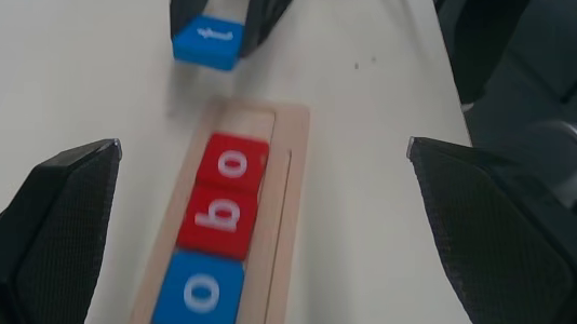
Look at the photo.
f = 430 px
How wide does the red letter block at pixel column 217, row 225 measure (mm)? 30mm.
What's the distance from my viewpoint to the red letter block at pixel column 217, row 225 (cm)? 18.6cm.
